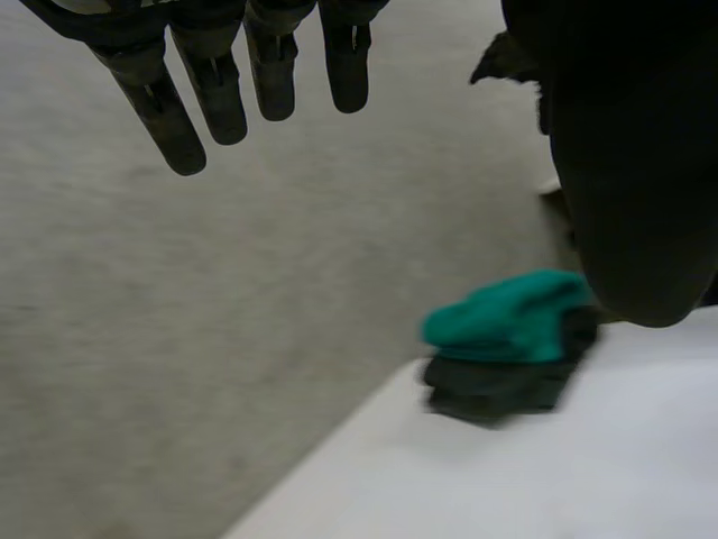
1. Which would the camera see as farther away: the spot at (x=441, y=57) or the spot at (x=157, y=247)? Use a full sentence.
Between the spot at (x=441, y=57) and the spot at (x=157, y=247), the greater distance from the camera belongs to the spot at (x=441, y=57).
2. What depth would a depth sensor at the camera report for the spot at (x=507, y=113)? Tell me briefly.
The spot at (x=507, y=113) is at a depth of 168.0 centimetres.
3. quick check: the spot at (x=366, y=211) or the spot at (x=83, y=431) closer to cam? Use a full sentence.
From the camera's viewpoint, the closer of the spot at (x=366, y=211) and the spot at (x=83, y=431) is the spot at (x=83, y=431).
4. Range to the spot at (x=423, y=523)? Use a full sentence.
From the look of it, the spot at (x=423, y=523) is 46.1 centimetres from the camera.
